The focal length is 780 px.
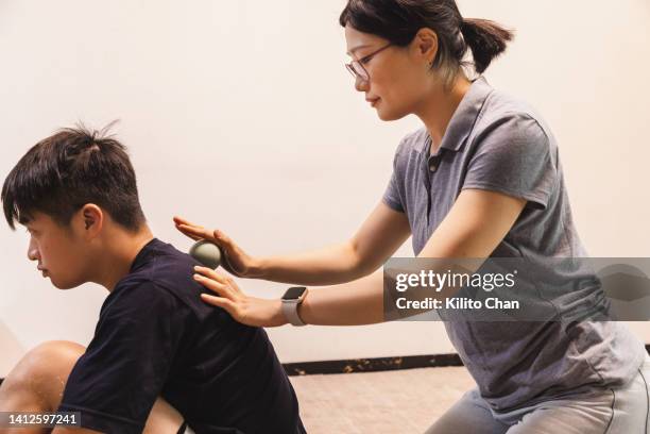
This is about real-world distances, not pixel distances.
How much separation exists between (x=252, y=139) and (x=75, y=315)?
980 millimetres

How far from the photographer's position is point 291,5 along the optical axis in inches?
123

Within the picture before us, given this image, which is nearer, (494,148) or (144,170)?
(494,148)

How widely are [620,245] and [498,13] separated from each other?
1170mm

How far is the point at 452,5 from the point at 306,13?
192 centimetres

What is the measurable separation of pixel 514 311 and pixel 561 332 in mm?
77

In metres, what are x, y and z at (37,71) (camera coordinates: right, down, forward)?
(-1.09, -0.55, 2.97)

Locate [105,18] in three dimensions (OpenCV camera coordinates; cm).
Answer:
(-84, -76, 299)

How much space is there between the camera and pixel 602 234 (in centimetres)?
349

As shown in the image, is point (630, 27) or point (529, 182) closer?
point (529, 182)

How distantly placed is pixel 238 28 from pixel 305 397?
146 cm

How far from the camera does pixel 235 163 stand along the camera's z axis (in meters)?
3.13

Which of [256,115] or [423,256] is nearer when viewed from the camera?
[423,256]

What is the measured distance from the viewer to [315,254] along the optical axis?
5.24 feet

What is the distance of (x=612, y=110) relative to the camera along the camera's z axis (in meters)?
3.45

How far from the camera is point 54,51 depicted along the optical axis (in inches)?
117

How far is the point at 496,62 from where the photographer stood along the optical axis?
3.33m

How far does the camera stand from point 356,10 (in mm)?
1290

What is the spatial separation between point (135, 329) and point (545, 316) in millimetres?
626

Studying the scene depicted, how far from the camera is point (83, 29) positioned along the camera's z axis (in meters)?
2.98

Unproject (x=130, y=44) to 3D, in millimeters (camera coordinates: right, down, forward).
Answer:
(-752, -666, 3012)
